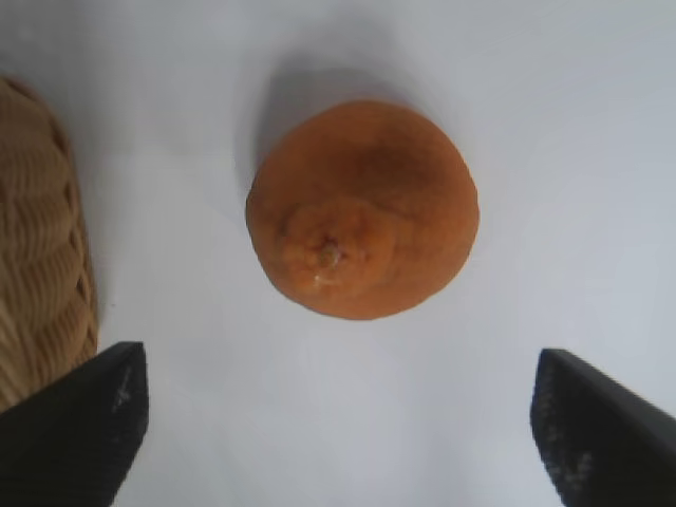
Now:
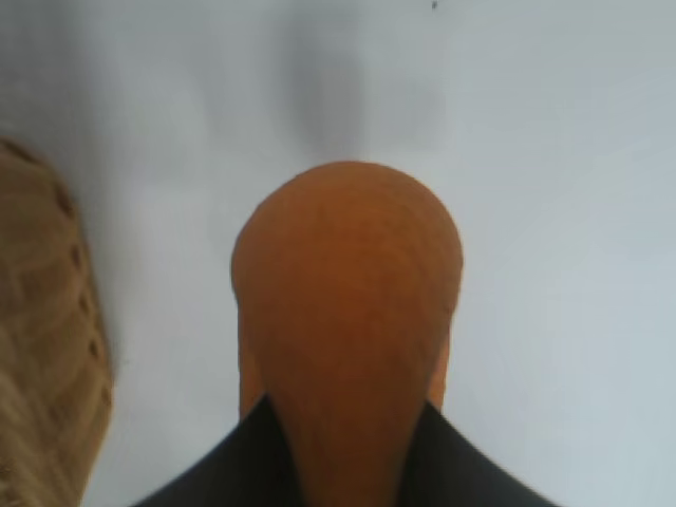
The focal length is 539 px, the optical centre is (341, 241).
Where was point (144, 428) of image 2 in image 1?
hidden
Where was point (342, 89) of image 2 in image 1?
[330, 41]
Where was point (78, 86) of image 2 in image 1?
[75, 28]
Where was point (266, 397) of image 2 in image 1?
on the gripper
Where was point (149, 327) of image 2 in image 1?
[136, 271]
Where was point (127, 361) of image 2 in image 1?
[113, 304]
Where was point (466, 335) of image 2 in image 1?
hidden
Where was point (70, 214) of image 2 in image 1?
[62, 154]
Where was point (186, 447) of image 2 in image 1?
[168, 389]
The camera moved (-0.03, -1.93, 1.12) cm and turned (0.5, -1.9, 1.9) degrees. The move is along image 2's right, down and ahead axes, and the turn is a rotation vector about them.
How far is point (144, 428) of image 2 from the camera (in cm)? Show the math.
Match in image 1: hidden, so can't triangulate
Estimated depth ≈ 25.3 cm
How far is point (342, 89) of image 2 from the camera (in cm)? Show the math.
Match in image 1: (330, 41)
Lens distortion: small
With the camera's turn undone = (330, 41) rotated by (-0.5, 1.9, -1.9) degrees = (341, 47)
Parallax in y = 47 - 89 = -42 px
Pixels from centre = 47 - 241 = -194 px
Depth = (focal length × move down - pixels from centre × move ahead) / parallax = (539 × (-1.93) - (-194) × 1.12) / (-42) = (-1040.27 - (-217.28)) / (-42) = -822.99 / (-42) = 19.6 cm
